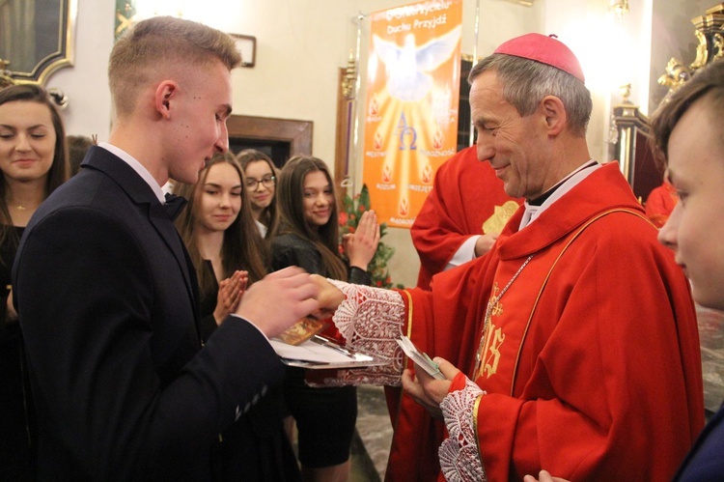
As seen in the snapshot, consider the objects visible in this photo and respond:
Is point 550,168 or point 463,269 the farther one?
point 463,269

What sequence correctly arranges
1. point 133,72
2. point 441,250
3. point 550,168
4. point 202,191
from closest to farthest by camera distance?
point 133,72 < point 550,168 < point 202,191 < point 441,250

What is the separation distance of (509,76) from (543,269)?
1.86ft

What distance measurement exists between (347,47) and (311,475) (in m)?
5.44

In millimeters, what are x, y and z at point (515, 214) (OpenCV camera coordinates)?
(512, -87, 2102)

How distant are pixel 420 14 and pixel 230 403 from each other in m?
5.32

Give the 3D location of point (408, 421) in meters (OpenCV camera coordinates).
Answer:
(0.16, 0.61, 2.12)

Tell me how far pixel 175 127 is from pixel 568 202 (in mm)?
1056

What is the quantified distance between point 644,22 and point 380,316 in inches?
220

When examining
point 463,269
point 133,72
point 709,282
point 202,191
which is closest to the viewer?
point 709,282

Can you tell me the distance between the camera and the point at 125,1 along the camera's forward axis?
20.1ft

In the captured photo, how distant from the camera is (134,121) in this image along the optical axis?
4.58 feet

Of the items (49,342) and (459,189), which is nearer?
(49,342)

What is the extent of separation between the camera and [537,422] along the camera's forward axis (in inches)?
58.5

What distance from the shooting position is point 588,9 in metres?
6.60

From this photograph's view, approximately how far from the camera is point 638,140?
244 inches

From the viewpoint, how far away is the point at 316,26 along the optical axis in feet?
23.6

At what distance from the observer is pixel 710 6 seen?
607 cm

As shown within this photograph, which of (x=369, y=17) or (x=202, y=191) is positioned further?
(x=369, y=17)

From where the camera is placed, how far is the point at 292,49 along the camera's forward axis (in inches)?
280

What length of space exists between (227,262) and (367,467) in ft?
6.32

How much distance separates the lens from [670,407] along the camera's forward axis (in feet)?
4.64

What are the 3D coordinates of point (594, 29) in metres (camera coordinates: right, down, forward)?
(2.42, -2.20, 6.57)
